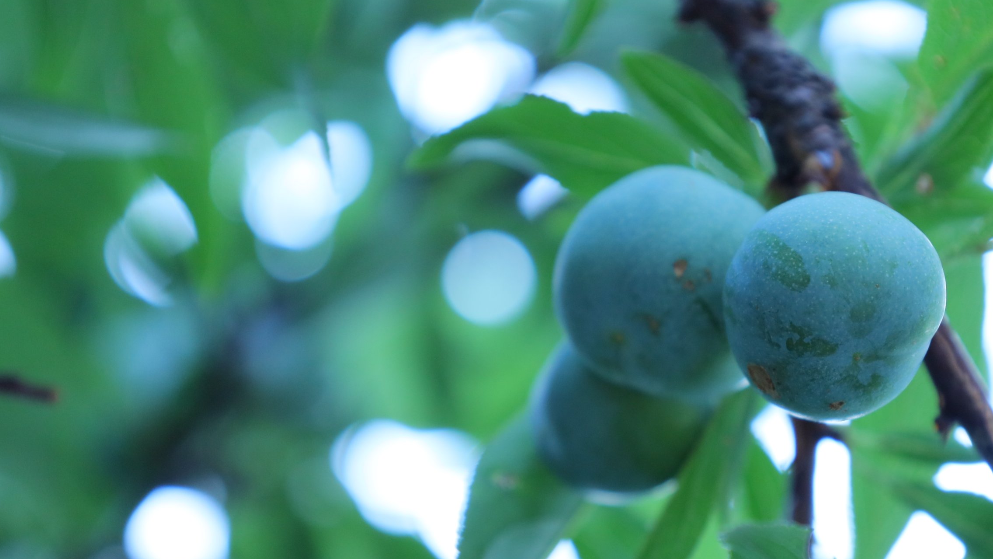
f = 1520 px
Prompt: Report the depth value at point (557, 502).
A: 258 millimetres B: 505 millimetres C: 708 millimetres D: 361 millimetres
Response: A: 258 millimetres

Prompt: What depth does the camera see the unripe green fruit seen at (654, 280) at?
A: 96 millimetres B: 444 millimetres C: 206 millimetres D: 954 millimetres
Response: C: 206 millimetres

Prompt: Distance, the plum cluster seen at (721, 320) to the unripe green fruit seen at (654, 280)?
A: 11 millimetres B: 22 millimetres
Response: A: 11 millimetres

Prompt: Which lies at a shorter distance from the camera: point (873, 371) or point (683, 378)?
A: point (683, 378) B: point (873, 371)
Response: B: point (873, 371)

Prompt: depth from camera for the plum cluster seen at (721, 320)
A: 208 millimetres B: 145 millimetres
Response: A: 208 millimetres

